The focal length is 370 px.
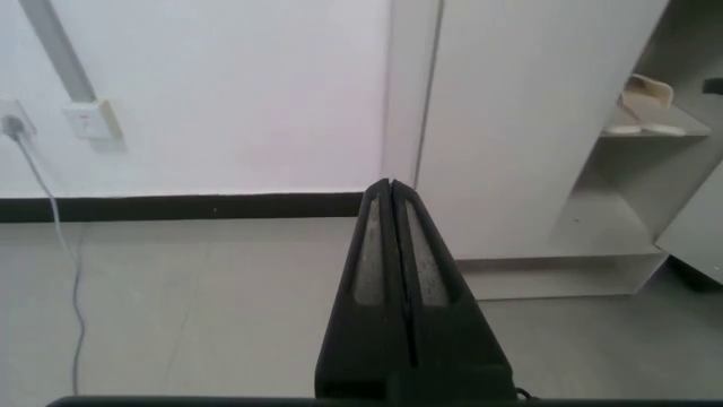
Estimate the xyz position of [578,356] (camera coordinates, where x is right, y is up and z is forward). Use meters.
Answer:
(0.348, -0.236, 0.559)

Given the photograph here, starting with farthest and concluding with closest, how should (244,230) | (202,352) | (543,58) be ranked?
(244,230)
(202,352)
(543,58)

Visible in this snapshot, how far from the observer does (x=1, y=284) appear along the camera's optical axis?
619 mm

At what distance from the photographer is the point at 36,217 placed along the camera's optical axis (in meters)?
0.69

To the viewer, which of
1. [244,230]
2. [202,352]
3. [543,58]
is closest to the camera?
[543,58]

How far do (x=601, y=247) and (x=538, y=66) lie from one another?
0.36 meters

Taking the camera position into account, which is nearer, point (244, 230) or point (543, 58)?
point (543, 58)

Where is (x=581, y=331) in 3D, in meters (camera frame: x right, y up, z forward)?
(0.370, -0.208, 0.589)

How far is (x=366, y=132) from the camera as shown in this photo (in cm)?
63.1

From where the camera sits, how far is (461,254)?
52.8cm

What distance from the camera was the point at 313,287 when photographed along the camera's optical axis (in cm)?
62.9

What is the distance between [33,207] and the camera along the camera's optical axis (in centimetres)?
68.2

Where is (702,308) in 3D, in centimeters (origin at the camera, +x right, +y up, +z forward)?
(61.0, -18.1, 62.5)

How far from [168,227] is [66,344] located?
245 mm

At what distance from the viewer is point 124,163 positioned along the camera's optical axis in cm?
64.0

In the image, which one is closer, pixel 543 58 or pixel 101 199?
pixel 543 58

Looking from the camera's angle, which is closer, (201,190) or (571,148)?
(571,148)

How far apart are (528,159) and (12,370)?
76.6 centimetres

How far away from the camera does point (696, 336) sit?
0.59 meters

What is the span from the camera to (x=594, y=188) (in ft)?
2.12

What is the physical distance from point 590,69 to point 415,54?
175mm

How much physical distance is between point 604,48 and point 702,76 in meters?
0.27

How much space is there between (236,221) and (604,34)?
648mm
